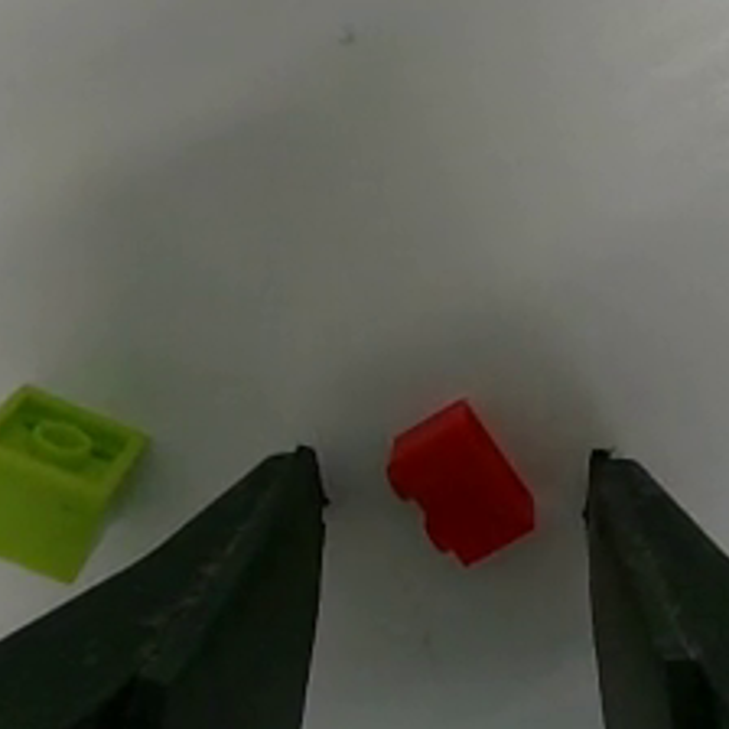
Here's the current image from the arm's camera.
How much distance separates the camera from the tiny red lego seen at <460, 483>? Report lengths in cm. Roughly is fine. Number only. 15
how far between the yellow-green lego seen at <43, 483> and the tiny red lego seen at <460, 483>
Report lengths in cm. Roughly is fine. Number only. 5
